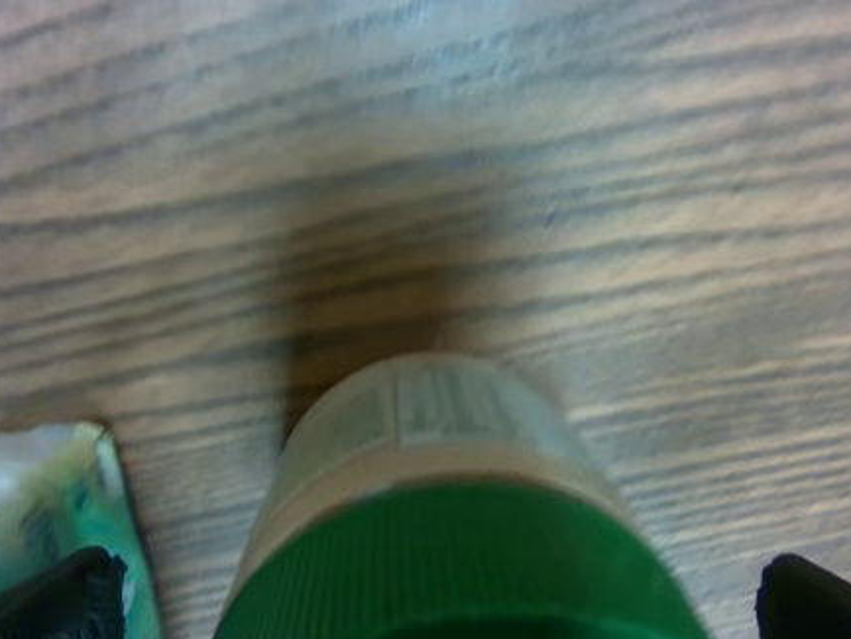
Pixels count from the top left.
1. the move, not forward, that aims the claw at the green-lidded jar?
That's 0.000 meters right and 0.021 meters up.
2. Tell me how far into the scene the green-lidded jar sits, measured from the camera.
0.067 meters from the camera.
